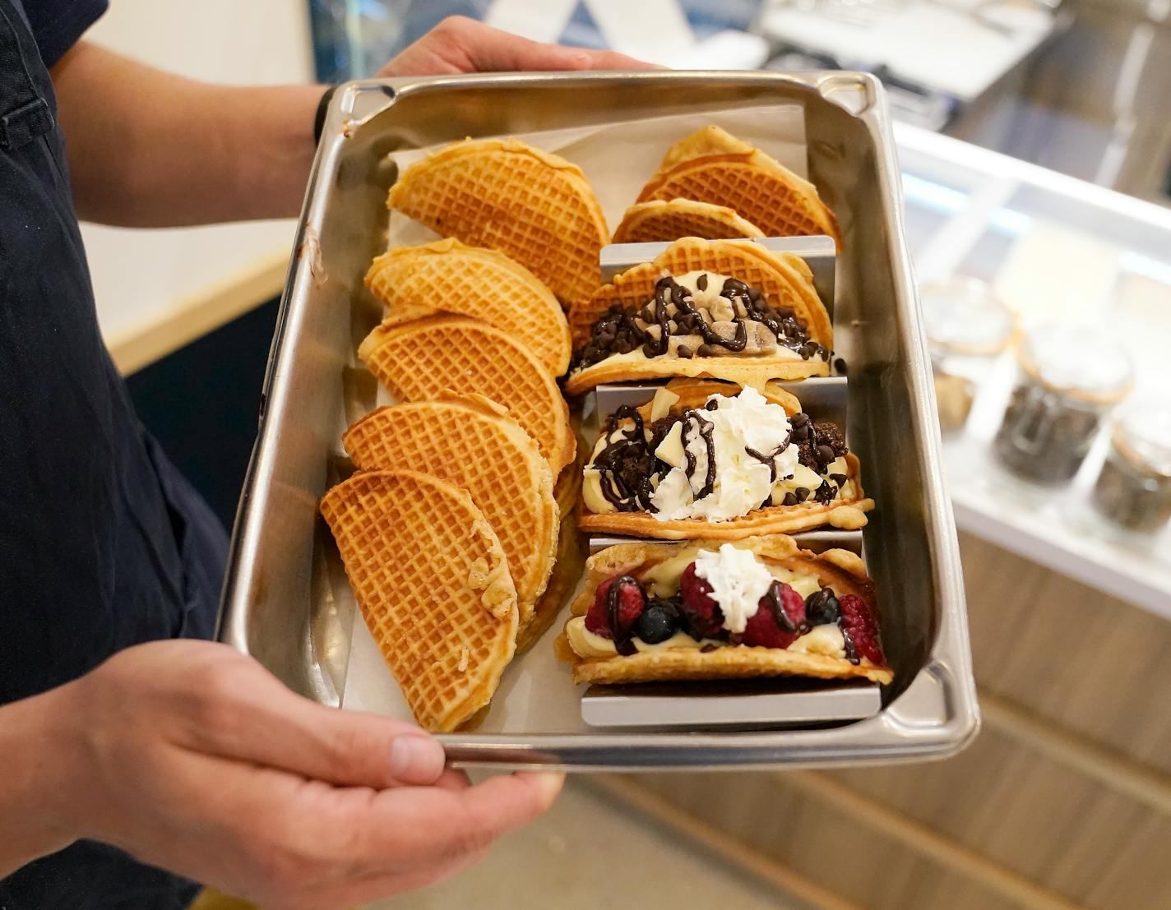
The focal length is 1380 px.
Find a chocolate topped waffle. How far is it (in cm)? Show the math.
Location: (719, 466)
Edges: (585, 466), (858, 468)
Size in pixels = √((858 − 585)² + (468 − 466)²) = 273 px
Actual size ≈ 10.9 cm
Depth = focal length × actual size ÷ size in pixels = 1380 × 10.9 ÷ 273 = 55.1 cm
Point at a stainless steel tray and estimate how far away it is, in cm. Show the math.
Location: (863, 335)
Edges: (284, 300), (951, 523)
Size in pixels = √((951 − 284)² + (523 − 300)²) = 703 px
Actual size ≈ 29.4 cm
Depth = focal length × actual size ÷ size in pixels = 1380 × 29.4 ÷ 703 = 57.7 cm
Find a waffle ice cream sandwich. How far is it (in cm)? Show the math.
Location: (723, 614)
Edges: (571, 616), (877, 614)
Size in pixels = √((877 − 571)² + (616 − 614)²) = 306 px
Actual size ≈ 11.4 cm
Depth = focal length × actual size ÷ size in pixels = 1380 × 11.4 ÷ 306 = 51.4 cm
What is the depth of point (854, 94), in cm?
64.7
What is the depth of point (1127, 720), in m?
0.790
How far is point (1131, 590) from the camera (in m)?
0.720
